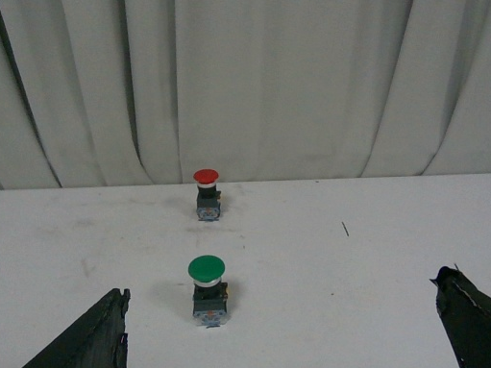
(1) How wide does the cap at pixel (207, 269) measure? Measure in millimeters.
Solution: 37 millimeters
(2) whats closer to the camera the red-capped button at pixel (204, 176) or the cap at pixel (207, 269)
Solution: the cap
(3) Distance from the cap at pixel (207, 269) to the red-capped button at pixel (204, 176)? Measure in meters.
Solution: 0.216 meters
